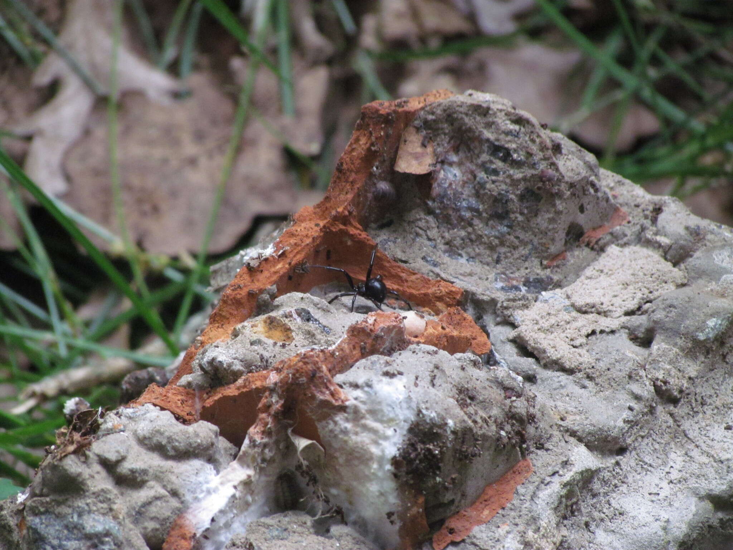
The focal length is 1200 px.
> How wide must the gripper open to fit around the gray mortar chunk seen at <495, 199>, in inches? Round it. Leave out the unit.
3
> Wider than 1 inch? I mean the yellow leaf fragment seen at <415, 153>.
No
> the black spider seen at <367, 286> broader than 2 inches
No
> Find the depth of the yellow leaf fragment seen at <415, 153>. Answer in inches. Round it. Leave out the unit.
15
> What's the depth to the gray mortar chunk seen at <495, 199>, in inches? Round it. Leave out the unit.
15
